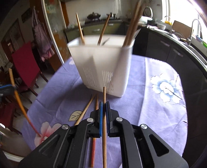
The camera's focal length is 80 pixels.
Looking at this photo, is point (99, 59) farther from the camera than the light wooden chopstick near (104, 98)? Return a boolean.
True

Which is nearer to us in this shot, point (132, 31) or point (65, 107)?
point (132, 31)

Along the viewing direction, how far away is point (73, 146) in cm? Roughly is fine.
4

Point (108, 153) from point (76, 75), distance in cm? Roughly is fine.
30

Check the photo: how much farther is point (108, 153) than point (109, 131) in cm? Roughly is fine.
7

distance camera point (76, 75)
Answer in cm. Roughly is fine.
33

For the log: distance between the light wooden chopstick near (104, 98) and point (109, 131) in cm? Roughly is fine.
7

